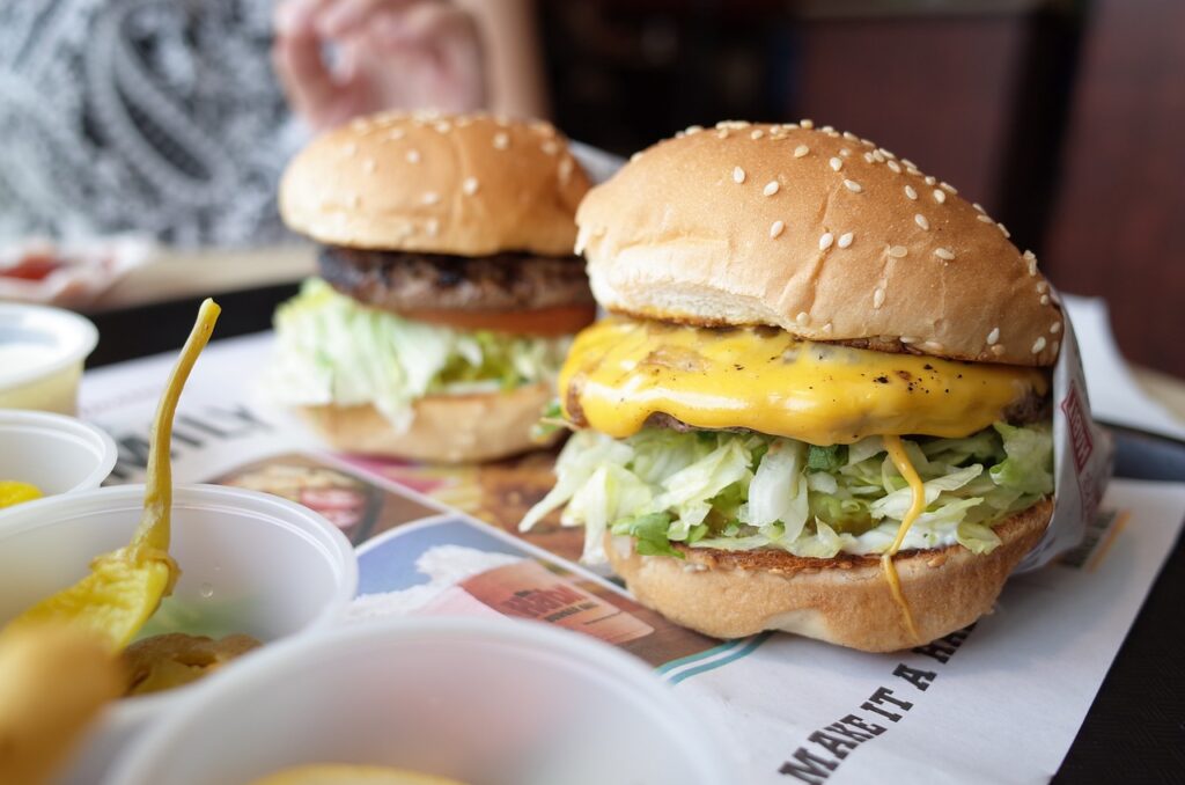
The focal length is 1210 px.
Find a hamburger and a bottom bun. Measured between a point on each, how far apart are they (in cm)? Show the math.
Hamburger: at (807, 391), depth ≈ 25.4 cm
Bottom bun: at (830, 588), depth ≈ 26.1 cm
Offset in the image plane ≈ 4.3 cm
Depth offset = 26.1 - 25.4 = 0.7 cm
Total distance = √(offset in the image plane² + depth offset²) = √(4.3² + 0.7²) = 4.4 cm
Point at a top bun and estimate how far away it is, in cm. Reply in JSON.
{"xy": [815, 246], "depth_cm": 25.7}
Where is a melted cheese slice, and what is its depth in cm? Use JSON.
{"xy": [777, 386], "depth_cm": 25.6}
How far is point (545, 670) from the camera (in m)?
0.18
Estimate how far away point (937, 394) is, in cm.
25.6
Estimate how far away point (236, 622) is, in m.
0.22
